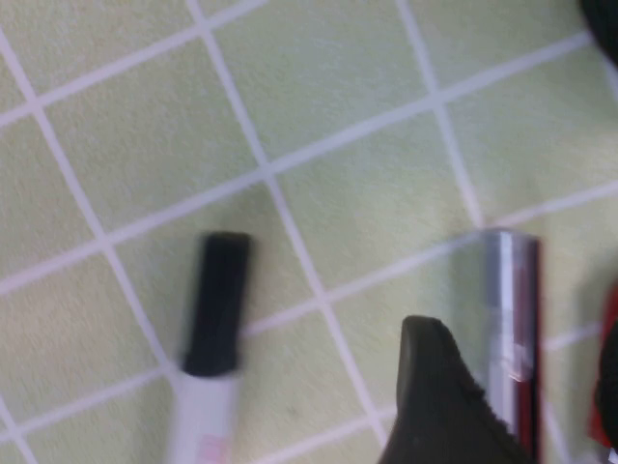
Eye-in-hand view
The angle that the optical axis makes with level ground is 80 deg.
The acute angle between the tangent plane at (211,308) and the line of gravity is 79 deg.
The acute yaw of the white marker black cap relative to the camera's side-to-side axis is 84 deg.
